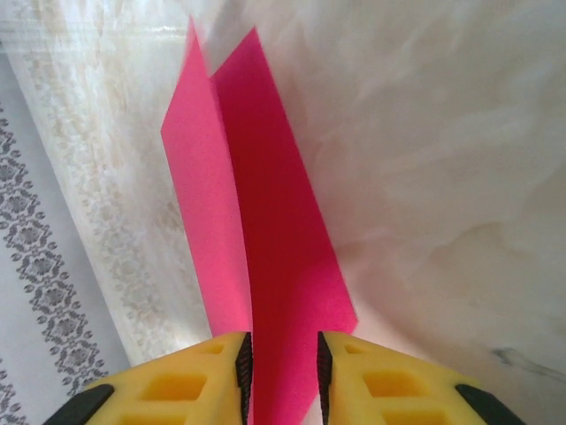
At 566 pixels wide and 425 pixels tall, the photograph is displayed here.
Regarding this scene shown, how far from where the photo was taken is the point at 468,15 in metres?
0.061

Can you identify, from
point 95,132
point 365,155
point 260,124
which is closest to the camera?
point 365,155

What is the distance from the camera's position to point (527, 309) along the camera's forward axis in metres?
0.069

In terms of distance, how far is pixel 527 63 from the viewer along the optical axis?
56 mm

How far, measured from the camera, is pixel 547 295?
0.065m

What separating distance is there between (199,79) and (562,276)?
0.416 feet

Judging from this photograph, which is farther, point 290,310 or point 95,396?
point 290,310

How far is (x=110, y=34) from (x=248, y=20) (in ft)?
0.437

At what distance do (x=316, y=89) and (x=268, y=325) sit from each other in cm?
8.7

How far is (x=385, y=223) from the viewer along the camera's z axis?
0.090 m

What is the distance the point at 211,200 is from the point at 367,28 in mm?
96

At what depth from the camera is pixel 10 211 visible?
0.604 metres

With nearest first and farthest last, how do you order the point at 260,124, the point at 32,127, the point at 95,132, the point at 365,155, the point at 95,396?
the point at 95,396 → the point at 365,155 → the point at 260,124 → the point at 95,132 → the point at 32,127

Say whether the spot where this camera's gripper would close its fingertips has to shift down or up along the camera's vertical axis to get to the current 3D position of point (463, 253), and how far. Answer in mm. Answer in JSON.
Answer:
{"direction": "up", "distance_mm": 27}

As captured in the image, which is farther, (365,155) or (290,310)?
(290,310)

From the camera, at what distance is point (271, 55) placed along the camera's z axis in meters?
0.101

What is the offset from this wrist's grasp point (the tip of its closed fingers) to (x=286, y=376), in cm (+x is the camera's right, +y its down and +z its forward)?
(0.1, 2.7, 4.2)

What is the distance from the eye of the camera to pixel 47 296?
0.613 m

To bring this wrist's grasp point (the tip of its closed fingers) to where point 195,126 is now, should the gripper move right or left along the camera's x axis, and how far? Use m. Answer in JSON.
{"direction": "left", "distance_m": 0.037}

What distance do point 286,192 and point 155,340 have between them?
0.327m

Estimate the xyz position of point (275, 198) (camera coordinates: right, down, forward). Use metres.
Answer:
(-0.003, -0.006, 0.117)

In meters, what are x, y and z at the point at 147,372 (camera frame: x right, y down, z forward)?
(-0.027, 0.031, 0.069)

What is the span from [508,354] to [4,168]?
76.9 cm

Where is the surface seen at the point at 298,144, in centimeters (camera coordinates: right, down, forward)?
(0.5, -2.2, 10.5)

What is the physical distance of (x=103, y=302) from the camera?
2.159 ft

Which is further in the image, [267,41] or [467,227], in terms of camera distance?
[267,41]

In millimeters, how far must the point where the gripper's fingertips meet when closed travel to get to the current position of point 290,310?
31
